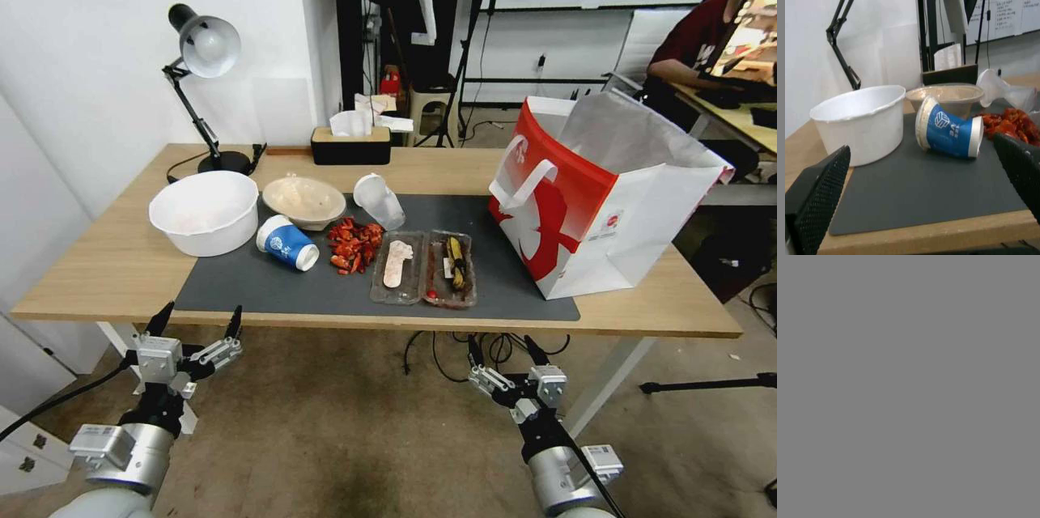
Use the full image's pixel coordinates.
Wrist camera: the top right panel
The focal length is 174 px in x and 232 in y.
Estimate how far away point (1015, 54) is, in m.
2.656
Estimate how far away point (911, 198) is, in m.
0.273
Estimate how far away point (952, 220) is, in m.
0.227
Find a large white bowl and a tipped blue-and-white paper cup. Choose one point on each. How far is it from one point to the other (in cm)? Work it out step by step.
Large white bowl: pixel (860, 117), depth ≈ 31.9 cm
Tipped blue-and-white paper cup: pixel (948, 129), depth ≈ 31.2 cm
Gap across the image ≈ 16.2 cm
Depth gap = 31.9 - 31.2 = 0.7 cm
Distance = √(gap across the image² + depth gap²) = √(16.2² + 0.7²) = 16.2 cm
